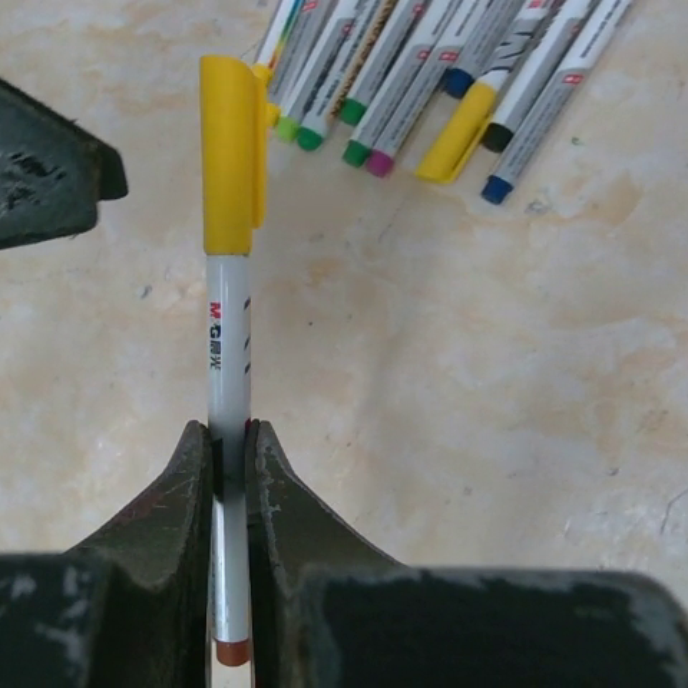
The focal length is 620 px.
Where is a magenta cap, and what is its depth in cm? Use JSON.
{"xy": [380, 164], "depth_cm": 25.0}
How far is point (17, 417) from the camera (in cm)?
31.0
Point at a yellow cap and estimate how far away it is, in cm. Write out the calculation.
Location: (232, 89)
Edge pixels: (233, 58), (233, 254)
Apparent size = 254 - 58 = 196 px
Actual size ≈ 4.1 cm
Distance = focal length · actual size / apparent size = 620 · 4.1 / 196 = 13.0 cm
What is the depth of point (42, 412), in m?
0.304
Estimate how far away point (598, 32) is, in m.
0.228
